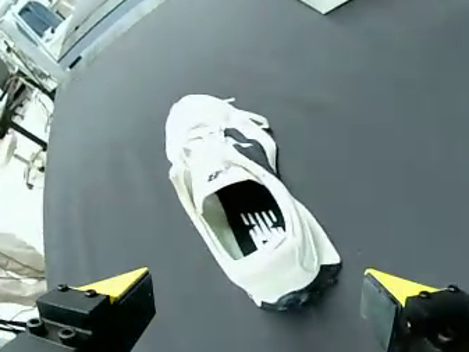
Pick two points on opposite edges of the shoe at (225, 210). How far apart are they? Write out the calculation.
Actual size ~ 8.1 cm
Edges: (196, 226), (280, 181)
Size in pixels = sqrt((280 - 196)**2 + (226 - 181)**2) = 95 px
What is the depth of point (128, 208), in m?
0.398
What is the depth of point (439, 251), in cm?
22.7
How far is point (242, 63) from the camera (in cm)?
43.6
